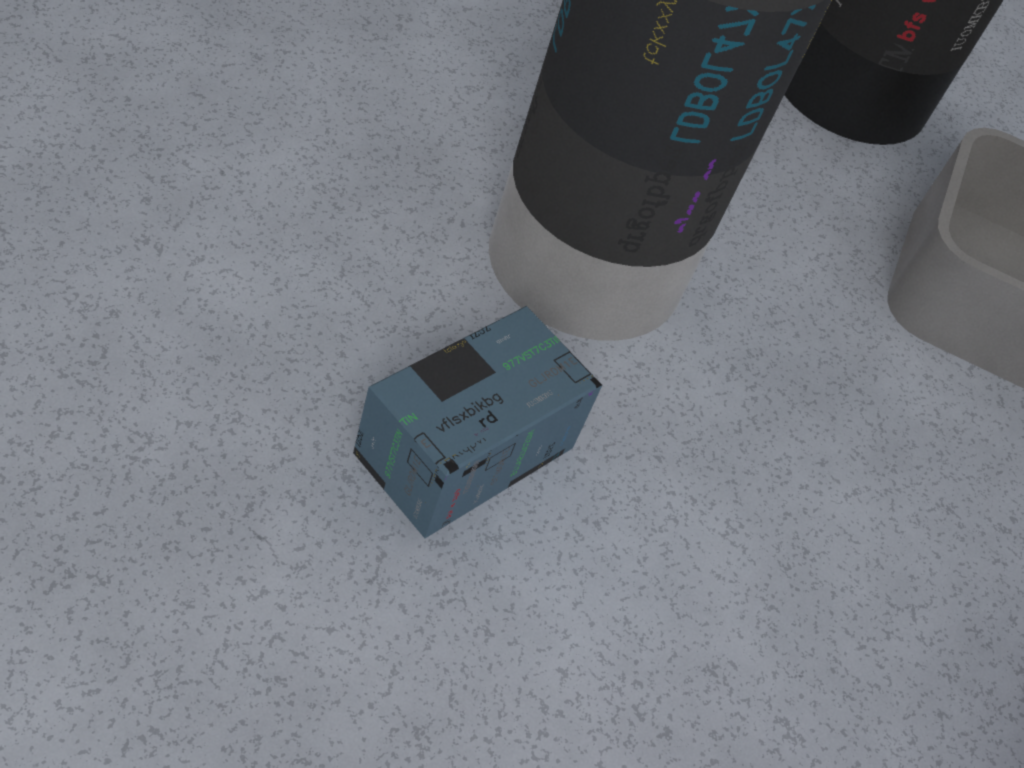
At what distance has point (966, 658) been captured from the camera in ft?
1.361

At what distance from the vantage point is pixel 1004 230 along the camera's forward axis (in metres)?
0.551

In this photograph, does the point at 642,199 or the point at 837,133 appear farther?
the point at 837,133

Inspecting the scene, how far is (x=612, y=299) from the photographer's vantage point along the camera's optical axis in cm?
44.5

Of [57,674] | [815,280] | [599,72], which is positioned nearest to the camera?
[57,674]

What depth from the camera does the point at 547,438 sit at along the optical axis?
403 mm

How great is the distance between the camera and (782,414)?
46.1cm

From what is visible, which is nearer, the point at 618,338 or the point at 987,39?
the point at 618,338

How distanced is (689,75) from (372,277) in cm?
14.2

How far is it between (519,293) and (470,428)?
9.4cm

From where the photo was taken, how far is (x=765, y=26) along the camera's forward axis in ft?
1.171

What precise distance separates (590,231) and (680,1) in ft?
0.300

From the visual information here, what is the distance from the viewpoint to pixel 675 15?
35.6 cm

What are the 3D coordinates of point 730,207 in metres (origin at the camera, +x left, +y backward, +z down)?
(-0.089, -0.523, -0.072)

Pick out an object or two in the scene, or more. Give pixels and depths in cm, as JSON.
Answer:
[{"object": "box", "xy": [473, 419], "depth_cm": 38.1}]

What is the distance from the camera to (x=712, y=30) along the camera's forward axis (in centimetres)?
35.6

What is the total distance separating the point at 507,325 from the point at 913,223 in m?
0.218

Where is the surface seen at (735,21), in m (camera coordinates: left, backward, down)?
(-0.062, -0.354, -0.100)
